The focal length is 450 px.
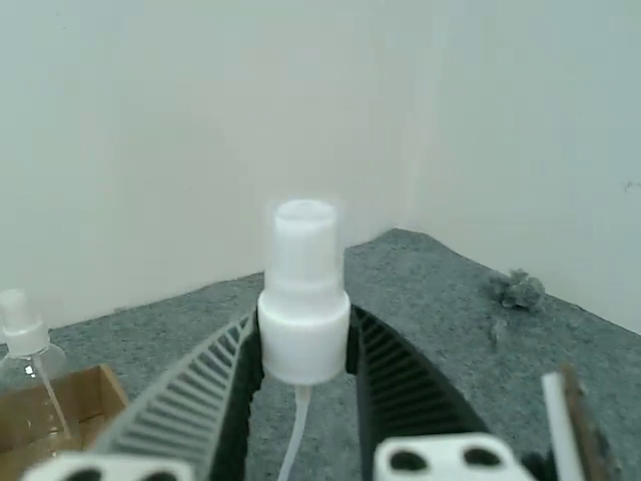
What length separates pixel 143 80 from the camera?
1.568 ft

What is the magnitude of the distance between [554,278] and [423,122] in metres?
0.33

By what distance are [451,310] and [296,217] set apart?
0.58 meters

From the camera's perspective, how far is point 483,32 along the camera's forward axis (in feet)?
2.21

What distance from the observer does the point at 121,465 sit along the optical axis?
0.235 ft

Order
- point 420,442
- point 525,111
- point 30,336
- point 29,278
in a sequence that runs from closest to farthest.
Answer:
point 420,442
point 30,336
point 29,278
point 525,111

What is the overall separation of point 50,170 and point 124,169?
7.2 cm

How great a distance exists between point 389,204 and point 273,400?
0.47m

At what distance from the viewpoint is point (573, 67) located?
1.954ft

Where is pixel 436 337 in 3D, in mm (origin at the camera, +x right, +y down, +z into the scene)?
(150, 121, 584)

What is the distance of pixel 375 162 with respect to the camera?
76.1cm

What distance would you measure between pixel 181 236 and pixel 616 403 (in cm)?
53.9

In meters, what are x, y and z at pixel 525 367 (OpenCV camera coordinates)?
(0.246, 0.148, 0.544)

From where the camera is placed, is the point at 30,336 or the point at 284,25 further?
the point at 284,25

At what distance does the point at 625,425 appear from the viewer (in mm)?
460

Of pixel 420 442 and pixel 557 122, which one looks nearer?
pixel 420 442

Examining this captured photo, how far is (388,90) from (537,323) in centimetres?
41.0

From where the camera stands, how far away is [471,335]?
59.4 centimetres

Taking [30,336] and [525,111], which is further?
[525,111]

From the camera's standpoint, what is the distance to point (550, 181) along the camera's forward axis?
0.66m

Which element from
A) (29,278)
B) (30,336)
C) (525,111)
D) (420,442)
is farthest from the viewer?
(525,111)

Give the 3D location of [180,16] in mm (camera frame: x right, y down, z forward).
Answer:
(-146, -238, 476)

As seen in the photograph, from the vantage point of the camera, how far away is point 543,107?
2.094 feet
